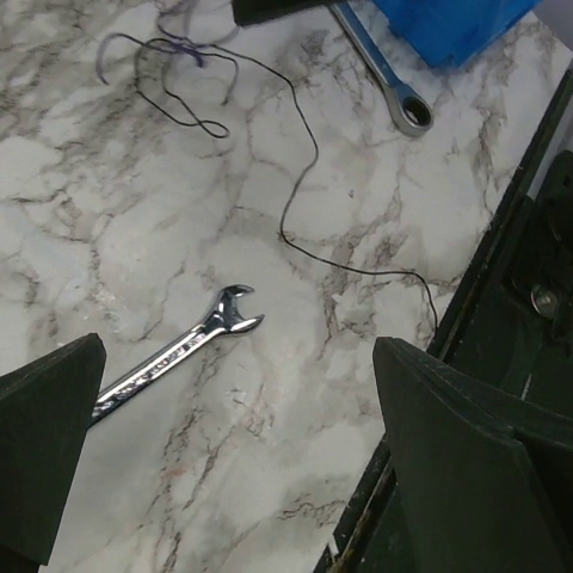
Suppose the image is cut down the middle and the two halves trade places. Would the part of the blue bin @ (447, 30) then sit in the right-hand half?
Answer:
no
The blue bin @ (447, 30) would fall on which page of a book spread, left or right, if the image is printed as-is?
Answer:
right
